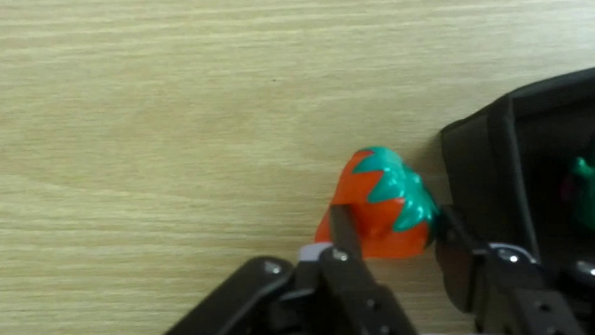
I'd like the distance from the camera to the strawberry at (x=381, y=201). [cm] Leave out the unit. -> 16.4
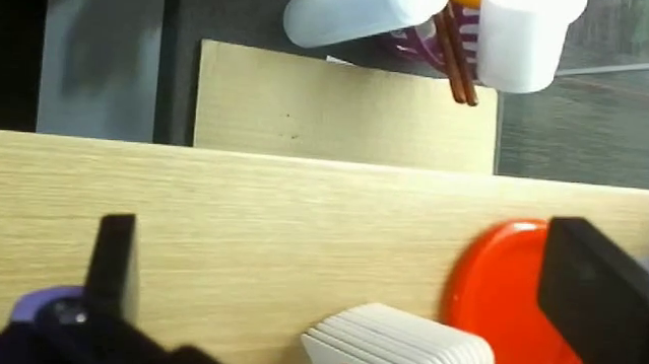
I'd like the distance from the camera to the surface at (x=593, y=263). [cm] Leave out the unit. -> 15.0
